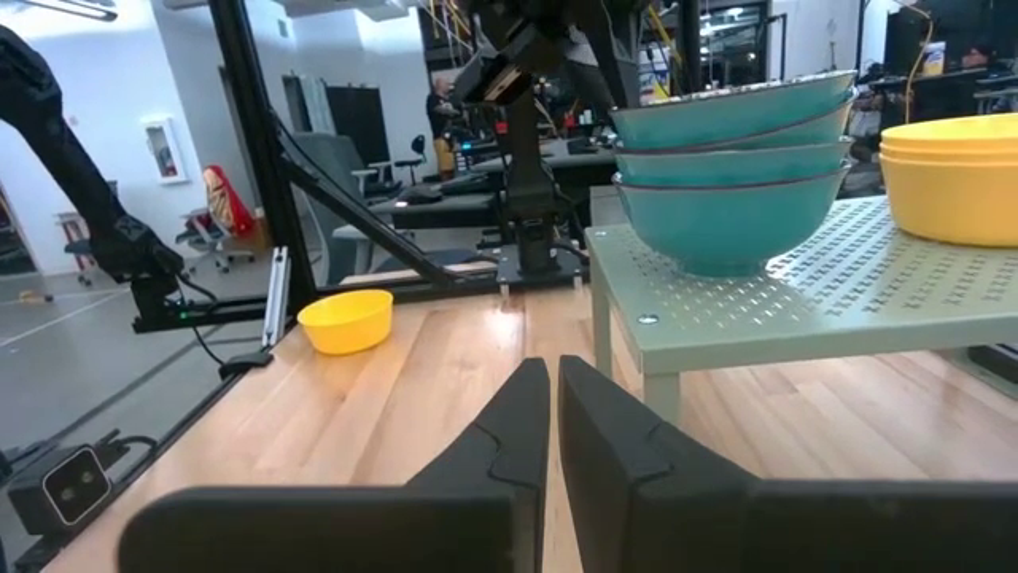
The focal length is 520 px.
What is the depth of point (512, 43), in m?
0.333
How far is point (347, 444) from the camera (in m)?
0.446
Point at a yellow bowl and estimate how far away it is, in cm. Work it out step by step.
Location: (330, 320)
Edge pixels: (306, 331), (392, 314)
Apparent span = √((392 − 306)² + (331 − 314)²) = 88 px
Real span ≈ 10.3 cm
Distance from the camera = focal length × real span ÷ apparent span = 520 × 10.3 ÷ 88 = 60.9 cm
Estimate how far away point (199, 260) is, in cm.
481.1
